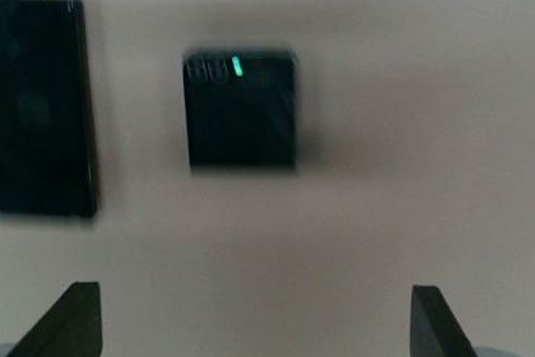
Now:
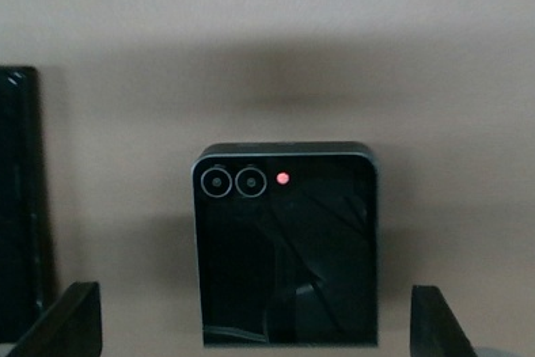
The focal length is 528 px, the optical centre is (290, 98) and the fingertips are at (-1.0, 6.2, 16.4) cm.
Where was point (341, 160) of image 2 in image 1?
[275, 62]
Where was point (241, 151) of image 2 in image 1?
[212, 52]
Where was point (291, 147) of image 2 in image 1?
[243, 49]
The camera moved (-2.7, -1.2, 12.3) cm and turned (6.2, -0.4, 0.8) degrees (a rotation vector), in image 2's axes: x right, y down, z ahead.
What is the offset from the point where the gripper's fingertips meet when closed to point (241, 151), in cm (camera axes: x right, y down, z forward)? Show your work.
Same point in image 1: (212, 52)
Lens distortion: small
With the camera's turn undone = (212, 52) rotated by (-6.2, 0.4, -0.8) degrees = (216, 110)
Disparity in y = 110 - 151 = -41 px
Pixels from centre = 110 - 98 = 12 px
Depth = (focal length * move down - pixels from centre * move ahead) / disparity = (528 * (-1.2) - 12 * 12.3) / (-41) = (-633.6 - 147.6) / (-41) = -781.2 / (-41) = 19.1 cm
Right of the camera = (x - centre x) * depth / focal length = (241 - 290) * 19.1 / 528 = -1.8 cm
Down from the camera = (y - centre y) * depth / focal length = (151 - 98) * 19.1 / 528 = 1.9 cm
Offset = (right, down, depth) - fingertips = (-1.8, 1.9, 19.1) - (-1.0, 6.2, 16.4) = (-0.8, -4.3, 2.7) cm
Between the fingers? no
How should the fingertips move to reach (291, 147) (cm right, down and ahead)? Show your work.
Same point in image 1: (243, 49)
Lens distortion: small
With the camera's turn undone = (243, 49) rotated by (-6.2, 0.4, -0.8) degrees = (247, 107)
Disparity in x = 247 - 291 = -44 px
Pixels from centre = 247 - 290 = -43 px
Depth = (focal length * move right - pixels from centre * move ahead) / disparity = (528 * (-2.7) - (-43) * 12.3) / (-44) = (-1425.6 - (-528.9)) / (-44) = -896.7 / (-44) = 20.4 cm
Right of the camera = (x - centre x) * depth / focal length = (291 - 290) * 20.4 / 528 = 0.0 cm
Down from the camera = (y - centre y) * depth / focal length = (147 - 98) * 20.4 / 528 = 1.9 cm
Offset = (right, down, depth) - fingertips = (0.0, 1.9, 20.4) - (-1.0, 6.2, 16.4) = (1.0, -4.3, 4.0) cm
Between the fingers? no
